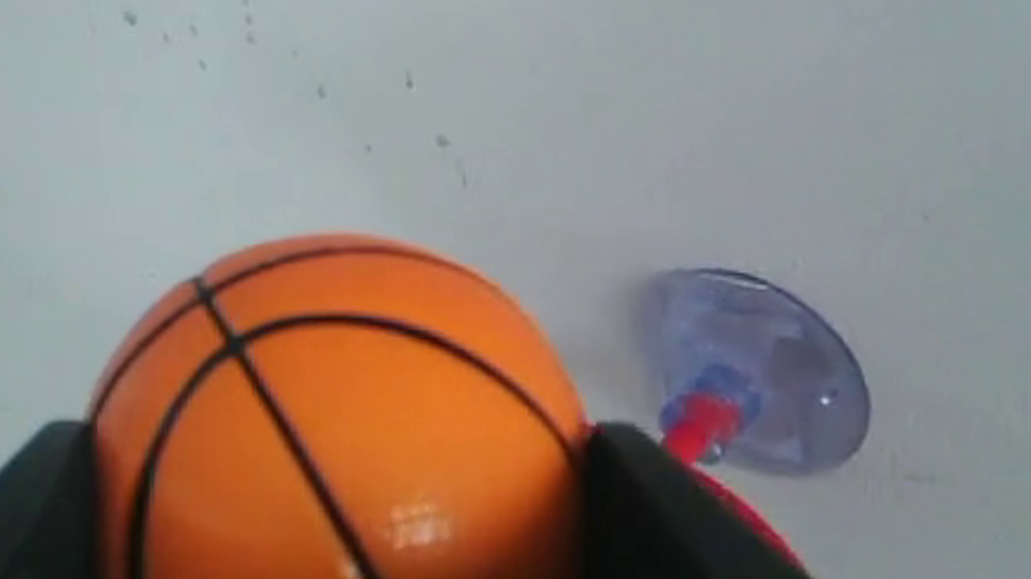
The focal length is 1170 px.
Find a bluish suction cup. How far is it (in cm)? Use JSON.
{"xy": [732, 338], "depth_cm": 19.9}
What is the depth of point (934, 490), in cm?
18.9
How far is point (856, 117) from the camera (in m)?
0.170
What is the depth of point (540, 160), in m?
0.213
